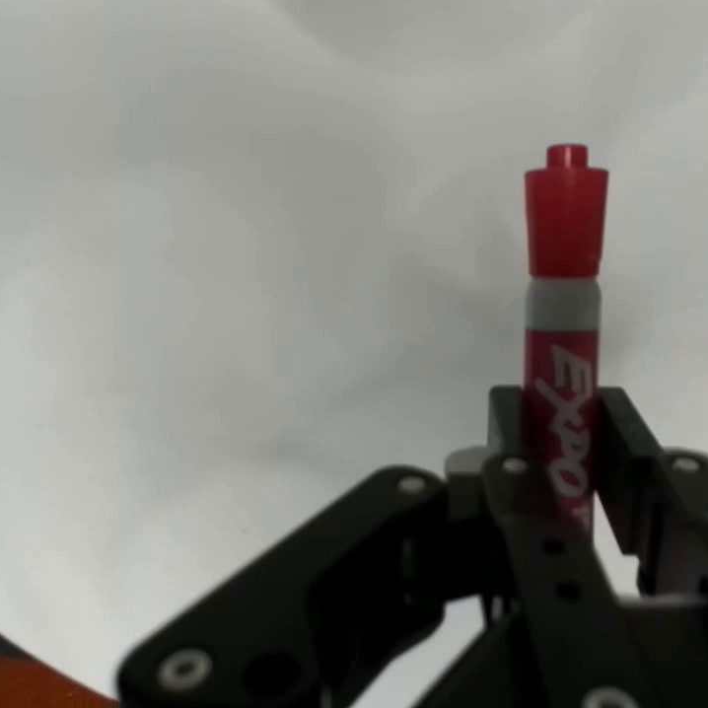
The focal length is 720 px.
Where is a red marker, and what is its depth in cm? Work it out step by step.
Position in the image: (566, 230)
Edges: (525, 335), (598, 339)
Apparent size = sqrt((598 - 525)^2 + (339 - 335)^2) = 73 px
Physical size ≈ 1.6 cm
Depth = focal length * physical size / apparent size = 720 * 1.6 / 73 = 15.8 cm
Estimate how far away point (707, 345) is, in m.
0.306
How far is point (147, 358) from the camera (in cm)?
27.7
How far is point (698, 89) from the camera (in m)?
0.270
